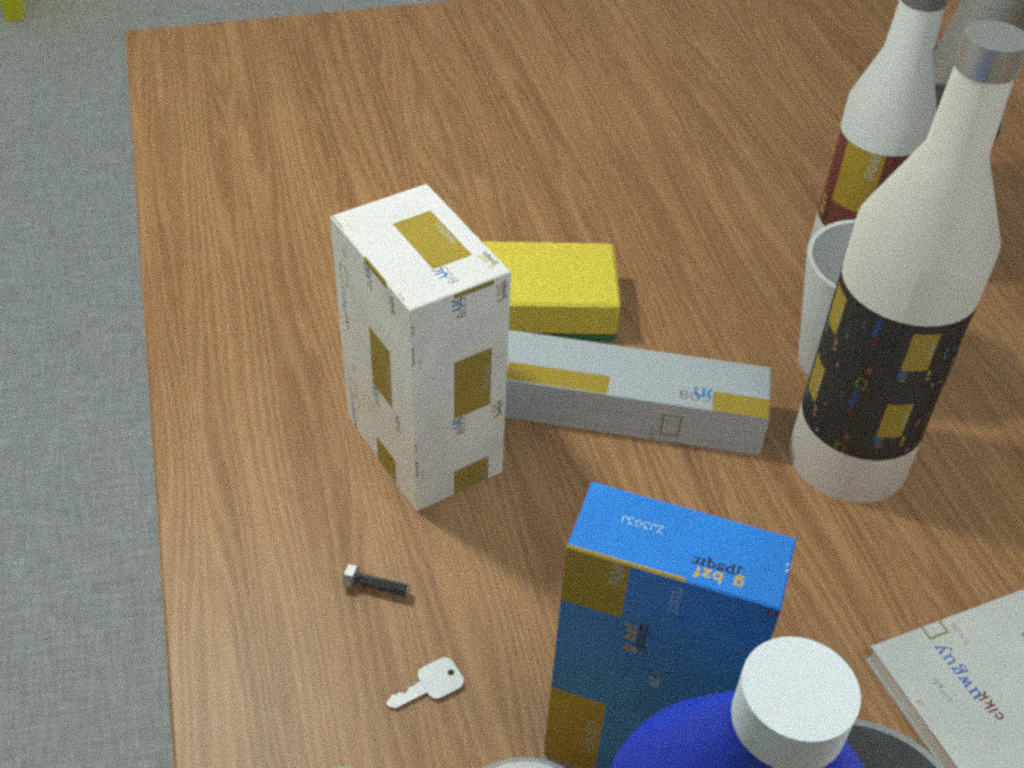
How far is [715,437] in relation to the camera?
2.533 feet

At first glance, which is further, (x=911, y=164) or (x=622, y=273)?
(x=622, y=273)

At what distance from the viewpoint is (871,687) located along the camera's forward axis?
660 millimetres

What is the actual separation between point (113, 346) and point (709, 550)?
1.716 m

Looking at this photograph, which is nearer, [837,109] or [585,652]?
[585,652]

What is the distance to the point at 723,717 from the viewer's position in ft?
1.070

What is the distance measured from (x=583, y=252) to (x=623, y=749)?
533 millimetres

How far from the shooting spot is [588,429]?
2.583 ft

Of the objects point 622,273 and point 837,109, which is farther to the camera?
point 837,109

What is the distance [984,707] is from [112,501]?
1440 mm

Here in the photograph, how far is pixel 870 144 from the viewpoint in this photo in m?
0.821

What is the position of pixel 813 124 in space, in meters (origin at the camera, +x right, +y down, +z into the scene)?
(0.265, -0.228, 1.056)

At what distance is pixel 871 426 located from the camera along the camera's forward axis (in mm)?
705

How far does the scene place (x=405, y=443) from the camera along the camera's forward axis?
70.4cm

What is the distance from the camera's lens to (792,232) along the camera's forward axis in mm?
945

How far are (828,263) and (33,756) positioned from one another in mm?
1204

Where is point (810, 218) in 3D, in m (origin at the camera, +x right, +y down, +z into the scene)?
(0.239, -0.132, 0.959)
